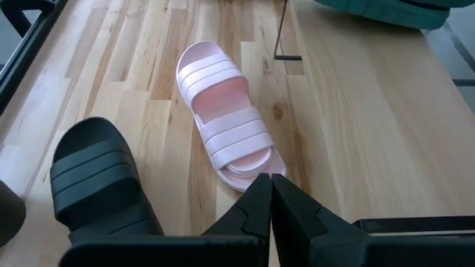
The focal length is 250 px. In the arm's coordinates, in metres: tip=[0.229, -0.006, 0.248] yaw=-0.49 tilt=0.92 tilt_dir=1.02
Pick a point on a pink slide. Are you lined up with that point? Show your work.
Pink slide: at (212, 83)
Where the gripper would land if lowered vertically: (245, 266)
Gap right in the picture ≈ -0.056 m
Gap up in the picture ≈ 0.233 m
Picture right, in the arm's axes = (cos(yaw), sin(yaw)) = (cos(-0.49), sin(-0.49)) = (0.882, -0.471)
Picture up, in the arm's axes = (-sin(yaw), cos(yaw)) = (0.471, 0.882)
Move = gap right × picture right + gap up × picture up = -0.056 × (0.882, -0.471) + 0.233 × (0.471, 0.882) = (0.060, 0.232) m
Target = tip + move = (0.229, -0.006) + (0.060, 0.232) = (0.289, 0.226) m
Length of the move = √(0.060² + 0.232²) = 0.240 m
Lined up (within 0.02 m)? 0.240 ≥ 0.02, so no
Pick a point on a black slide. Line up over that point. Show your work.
Black slide: at (101, 203)
Where the gripper would land if lowered vertically: (245, 266)
Gap right in the picture ≈ -0.169 m
Gap up in the picture ≈ 0.054 m
Picture right, in the arm's axes = (cos(yaw), sin(yaw)) = (cos(-0.49), sin(-0.49)) = (0.882, -0.471)
Picture up, in the arm's axes = (-sin(yaw), cos(yaw)) = (0.471, 0.882)
Move = gap right × picture right + gap up × picture up = -0.169 × (0.882, -0.471) + 0.054 × (0.471, 0.882) = (-0.124, 0.127) m
Target = tip + move = (0.229, -0.006) + (-0.124, 0.127) = (0.105, 0.121) m
Length of the move = √((-0.124)² + 0.127²) = 0.177 m
Already lined up (within 0.02 m)? 0.177 ≥ 0.02, so no
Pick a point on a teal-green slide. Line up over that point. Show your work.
Teal-green slide: at (417, 14)
Where the gripper would land if lowered vertically: (245, 266)
Gap right in the picture ≈ 0.226 m
Gap up in the picture ≈ 0.293 m
Picture right, in the arm's axes = (cos(yaw), sin(yaw)) = (cos(-0.49), sin(-0.49)) = (0.882, -0.471)
Picture up, in the arm's axes = (-sin(yaw), cos(yaw)) = (0.471, 0.882)
Move = gap right × picture right + gap up × picture up = 0.226 × (0.882, -0.471) + 0.293 × (0.471, 0.882) = (0.337, 0.152) m
Target = tip + move = (0.229, -0.006) + (0.337, 0.152) = (0.566, 0.146) m
Length of the move = √(0.337² + 0.152²) = 0.370 m
Already lined up (within 0.02 m)? 0.370 ≥ 0.02, so no
